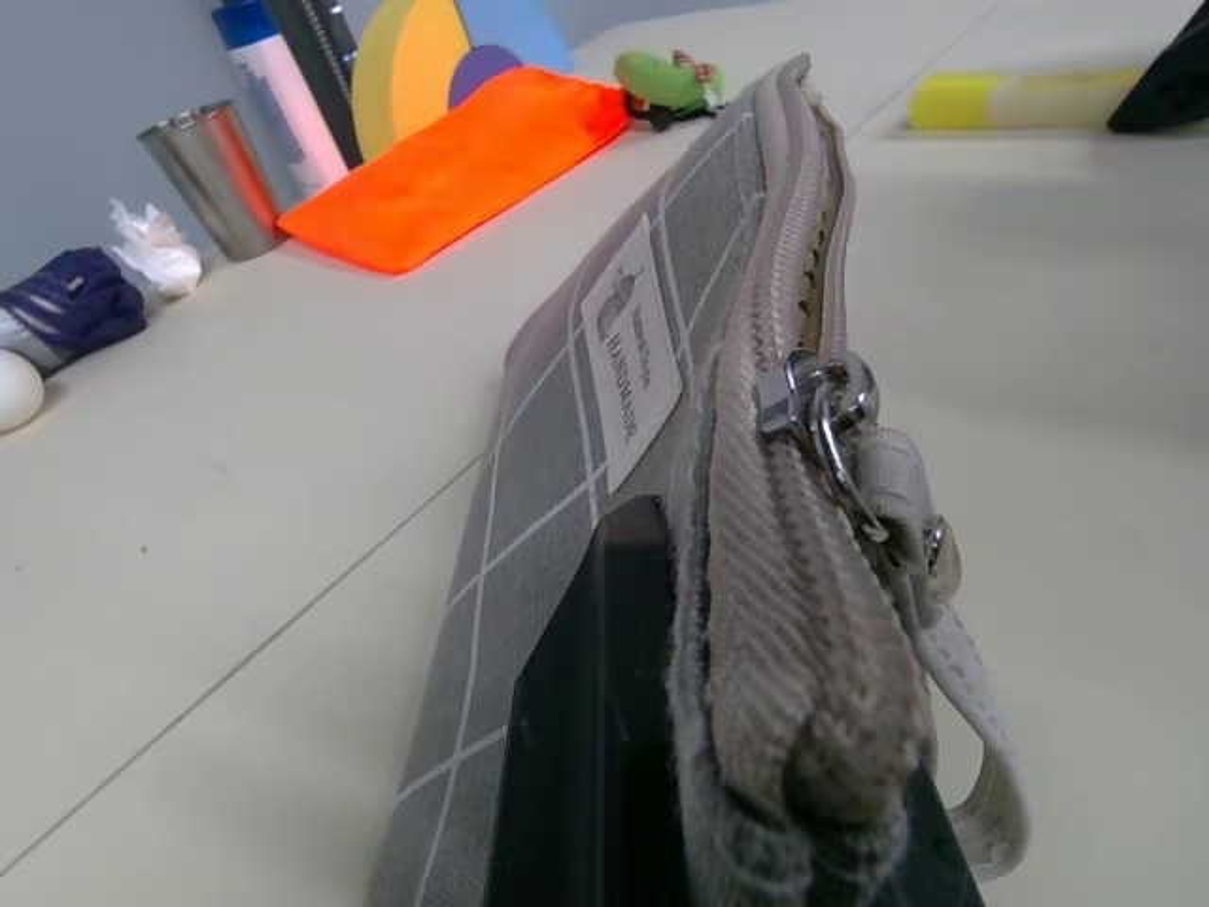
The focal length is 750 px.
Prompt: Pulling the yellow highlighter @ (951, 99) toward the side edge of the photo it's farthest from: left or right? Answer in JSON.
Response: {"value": "left"}

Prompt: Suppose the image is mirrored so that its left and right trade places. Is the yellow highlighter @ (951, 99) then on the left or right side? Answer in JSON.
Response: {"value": "left"}

